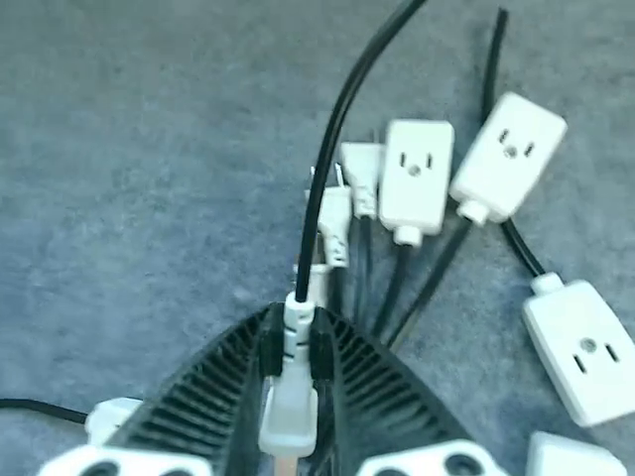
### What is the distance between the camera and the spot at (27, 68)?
Estimated at 32.3 cm.

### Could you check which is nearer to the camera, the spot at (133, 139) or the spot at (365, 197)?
the spot at (365, 197)

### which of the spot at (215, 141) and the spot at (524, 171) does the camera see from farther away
Probably the spot at (215, 141).

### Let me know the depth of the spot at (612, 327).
Close to 17.2 cm.

